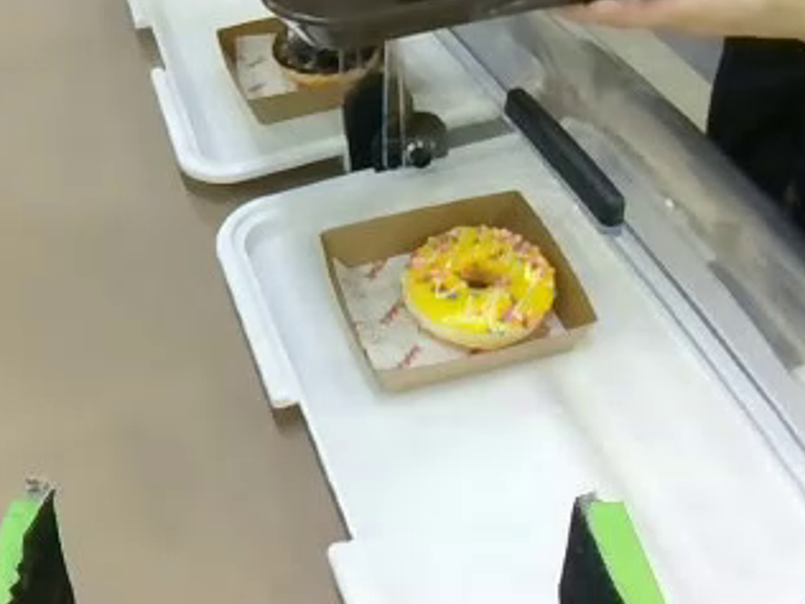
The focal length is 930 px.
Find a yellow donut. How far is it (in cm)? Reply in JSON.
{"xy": [480, 286], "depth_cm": 56.8}
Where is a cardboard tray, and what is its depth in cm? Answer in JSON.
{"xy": [378, 238], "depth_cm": 61.9}
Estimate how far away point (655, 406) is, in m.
0.509
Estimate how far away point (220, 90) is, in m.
0.801
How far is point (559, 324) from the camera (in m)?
0.553
